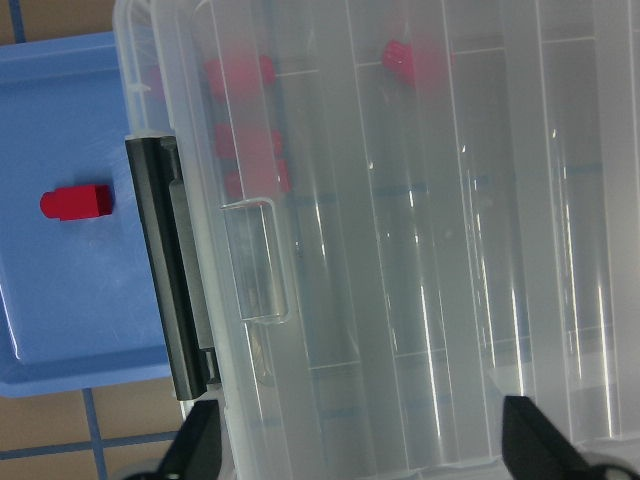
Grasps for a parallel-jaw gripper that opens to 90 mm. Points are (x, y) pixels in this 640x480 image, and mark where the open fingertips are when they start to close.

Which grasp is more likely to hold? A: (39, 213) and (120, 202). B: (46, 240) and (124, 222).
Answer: A

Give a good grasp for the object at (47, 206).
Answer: [[74, 175], [83, 228]]

